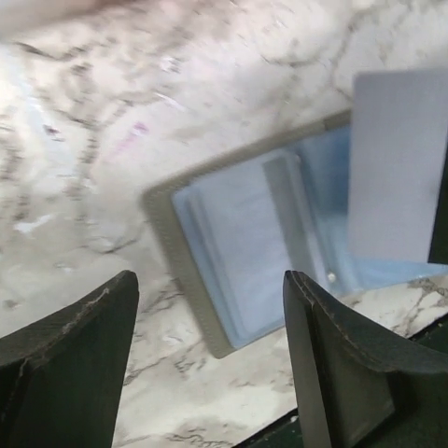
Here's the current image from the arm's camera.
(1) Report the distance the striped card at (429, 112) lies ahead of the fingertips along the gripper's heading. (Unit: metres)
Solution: 0.044 metres
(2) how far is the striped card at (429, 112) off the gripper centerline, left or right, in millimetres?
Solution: right 79 millimetres
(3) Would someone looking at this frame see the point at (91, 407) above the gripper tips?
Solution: no
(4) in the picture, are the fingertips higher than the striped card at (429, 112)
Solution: no
